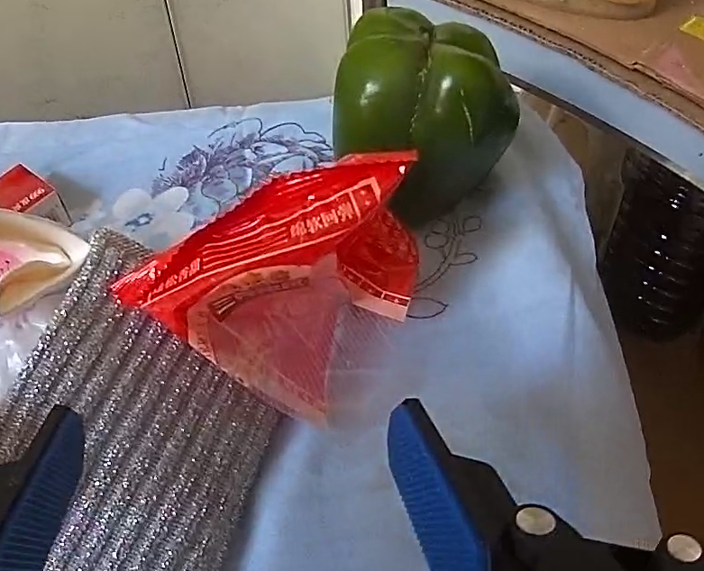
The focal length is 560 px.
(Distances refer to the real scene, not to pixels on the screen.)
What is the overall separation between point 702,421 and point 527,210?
0.523 metres

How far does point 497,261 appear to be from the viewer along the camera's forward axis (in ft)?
0.752

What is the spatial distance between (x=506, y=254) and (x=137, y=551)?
0.179 m

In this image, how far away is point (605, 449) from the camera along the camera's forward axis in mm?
171

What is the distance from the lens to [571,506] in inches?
6.32

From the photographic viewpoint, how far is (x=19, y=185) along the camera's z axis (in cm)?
23.3

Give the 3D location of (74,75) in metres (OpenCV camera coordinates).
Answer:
(-0.386, -0.304, 0.680)

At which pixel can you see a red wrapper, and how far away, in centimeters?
[278, 284], 15.1 centimeters

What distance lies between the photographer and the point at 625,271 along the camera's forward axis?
2.020 feet

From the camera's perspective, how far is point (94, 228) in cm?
24.6

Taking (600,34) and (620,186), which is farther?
(620,186)

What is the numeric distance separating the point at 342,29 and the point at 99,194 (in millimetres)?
874

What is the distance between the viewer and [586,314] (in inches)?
7.99

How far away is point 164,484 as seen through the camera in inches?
5.71

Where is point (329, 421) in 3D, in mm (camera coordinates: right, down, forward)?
(-7, 46, 184)

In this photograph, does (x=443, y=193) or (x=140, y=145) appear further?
(x=140, y=145)

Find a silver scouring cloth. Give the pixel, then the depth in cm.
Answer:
[141,484], 14.2 cm

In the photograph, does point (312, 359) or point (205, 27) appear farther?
point (205, 27)

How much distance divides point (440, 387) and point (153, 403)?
0.098 metres
